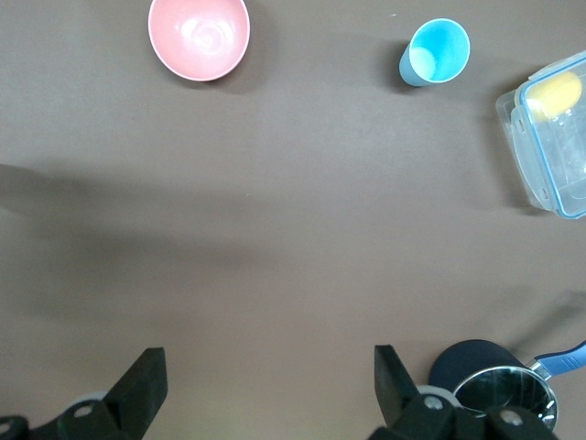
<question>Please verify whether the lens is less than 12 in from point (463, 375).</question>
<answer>No</answer>
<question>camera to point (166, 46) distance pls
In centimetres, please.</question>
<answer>About 48.5 cm</answer>
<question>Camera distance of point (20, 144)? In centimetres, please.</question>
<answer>About 54.9 cm</answer>
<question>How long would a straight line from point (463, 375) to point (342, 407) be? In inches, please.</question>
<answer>About 8.7 in</answer>
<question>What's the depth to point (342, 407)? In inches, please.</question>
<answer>About 25.0 in</answer>
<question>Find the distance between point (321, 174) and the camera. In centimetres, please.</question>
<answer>About 55.6 cm</answer>
